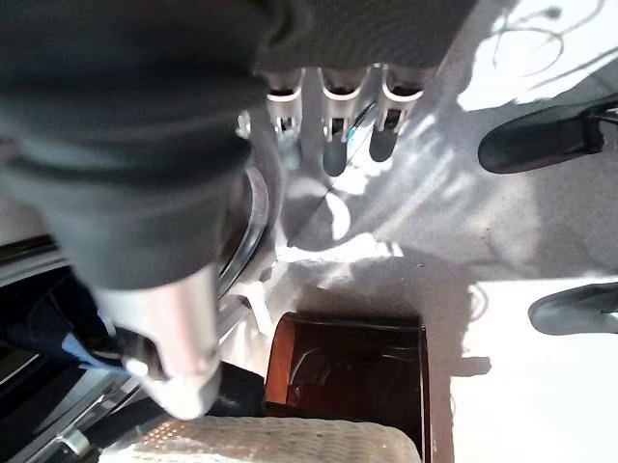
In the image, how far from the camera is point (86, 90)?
0.138 ft

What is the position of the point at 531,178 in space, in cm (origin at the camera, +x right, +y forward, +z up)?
(36.9, 47.6, 10.5)

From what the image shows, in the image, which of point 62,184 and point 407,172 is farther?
point 407,172

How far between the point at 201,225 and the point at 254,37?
0.034 meters

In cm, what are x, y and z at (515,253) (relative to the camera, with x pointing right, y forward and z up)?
(36.3, 50.4, -1.1)

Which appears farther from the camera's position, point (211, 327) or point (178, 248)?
point (211, 327)

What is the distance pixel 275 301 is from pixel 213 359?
2.097ft

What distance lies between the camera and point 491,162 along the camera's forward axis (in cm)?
48.2

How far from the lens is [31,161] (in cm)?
4.7

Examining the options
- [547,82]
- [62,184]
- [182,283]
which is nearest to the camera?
[62,184]

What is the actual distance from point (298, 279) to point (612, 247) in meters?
0.527

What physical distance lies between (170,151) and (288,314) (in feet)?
2.114

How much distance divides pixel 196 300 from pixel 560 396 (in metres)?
0.693

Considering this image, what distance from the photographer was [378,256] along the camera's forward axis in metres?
0.595

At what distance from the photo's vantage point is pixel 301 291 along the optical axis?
69.4 centimetres

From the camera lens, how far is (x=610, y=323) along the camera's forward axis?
43.7cm

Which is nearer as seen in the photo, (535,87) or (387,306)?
(535,87)

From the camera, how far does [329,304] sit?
673 millimetres

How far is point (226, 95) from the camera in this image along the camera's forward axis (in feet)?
0.166

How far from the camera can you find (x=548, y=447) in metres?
0.543

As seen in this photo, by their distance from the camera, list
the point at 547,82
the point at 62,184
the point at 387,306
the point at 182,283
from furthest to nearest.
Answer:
the point at 387,306
the point at 547,82
the point at 182,283
the point at 62,184

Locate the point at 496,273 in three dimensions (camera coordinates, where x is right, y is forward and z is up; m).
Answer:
(0.344, 0.520, -0.046)

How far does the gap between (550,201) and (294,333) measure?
19.62 inches
